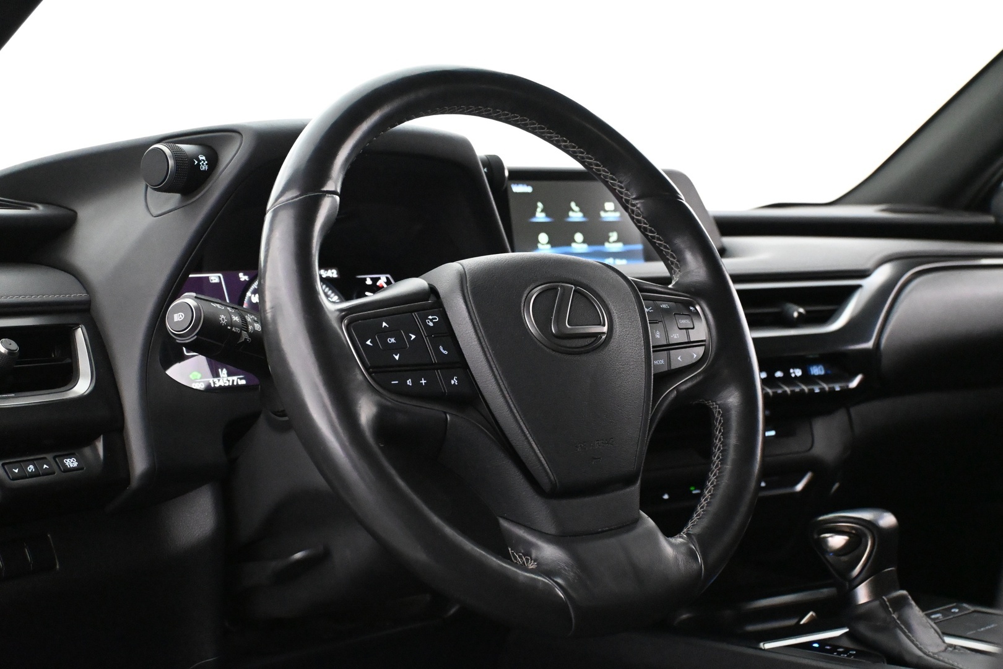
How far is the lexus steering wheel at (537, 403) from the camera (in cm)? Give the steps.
Edges: (515, 74), (515, 625)
Actual size ≈ 33.9 cm
Apparent size = 625 - 74 = 551 px
Focal length ≈ 1310 px
Distance from the camera = focal length * actual size / apparent size = 1310 * 33.9 / 551 = 80.6 cm
